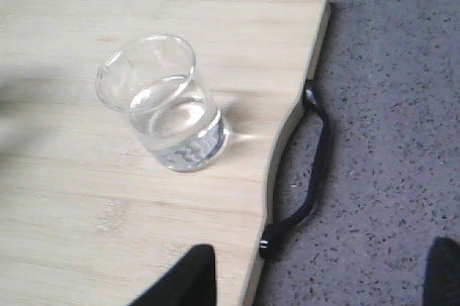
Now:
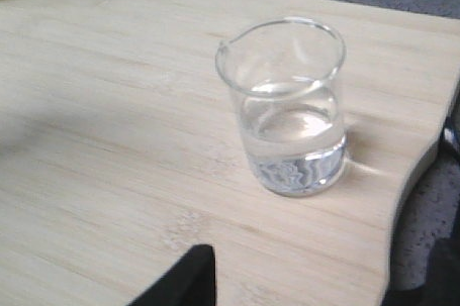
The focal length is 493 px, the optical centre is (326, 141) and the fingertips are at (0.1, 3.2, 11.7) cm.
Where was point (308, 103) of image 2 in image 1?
[185, 96]
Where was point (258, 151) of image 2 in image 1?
[155, 145]
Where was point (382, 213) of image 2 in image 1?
[259, 169]
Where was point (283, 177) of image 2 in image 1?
[180, 159]
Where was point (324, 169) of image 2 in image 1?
[210, 144]
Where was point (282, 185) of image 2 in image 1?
[181, 165]
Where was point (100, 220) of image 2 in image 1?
[45, 221]
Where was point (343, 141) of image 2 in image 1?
[217, 120]
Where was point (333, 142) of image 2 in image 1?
[210, 125]
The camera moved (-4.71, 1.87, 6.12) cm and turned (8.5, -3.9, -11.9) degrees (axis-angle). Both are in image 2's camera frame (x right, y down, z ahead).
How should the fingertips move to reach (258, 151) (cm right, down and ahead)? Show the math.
In image 1: (155, 145)
Lens distortion: small
Corrected for the turn = (155, 145) rotated by (-8.5, 3.9, 11.9) degrees = (186, 186)
Disparity in x = 186 − 258 = -72 px
Pixels from centre = 186 − 326 = -140 px
Depth = (focal length × move right − pixels from centre × move ahead) ÷ disparity = (493 × (-4.71) − (-140) × 6.12) ÷ (-72) = (-2322.03 − (-856.8)) ÷ (-72) = -1465.23 ÷ (-72) = 20.4 cm
Right of the camera = (x − centre x) × depth ÷ focal length = (258 − 326) × 20.4 ÷ 493 = -2.8 cm
Down from the camera = (y − centre y) × depth ÷ focal length = (151 − 141) × 20.4 ÷ 493 = 0.4 cm
From the fingertips = (right, down, depth) − fingertips = (-2.8, 0.4, 20.4) − (0.1, 3.2, 11.7) = (-2.9, -2.8, 8.7) cm
Between the fingers? no
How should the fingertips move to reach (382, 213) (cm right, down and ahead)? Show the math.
In image 1: (259, 169)
Lens distortion: small
Corrected for the turn = (259, 169) rotated by (-8.5, 3.9, 11.9) degrees = (280, 231)
Disparity in x = 280 − 382 = -102 px
Pixels from centre = 280 − 326 = -46 px
Depth = (focal length × move right − pixels from centre × move ahead) ÷ disparity = (493 × (-4.71) − (-46) × 6.12) ÷ (-102) = (-2322.03 − (-281.52)) ÷ (-102) = -2040.51 ÷ (-102) = 20.0 cm
Right of the camera = (x − centre x) × depth ÷ focal length = (382 − 326) × 20.0 ÷ 493 = 2.3 cm
Down from the camera = (y − centre y) × depth ÷ focal length = (213 − 141) × 20.0 ÷ 493 = 2.9 cm
From the fingertips = (right, down, depth) − fingertips = (2.3, 2.9, 20.0) − (0.1, 3.2, 11.7) = (2.2, -0.3, 8.3) cm
Between the fingers? no
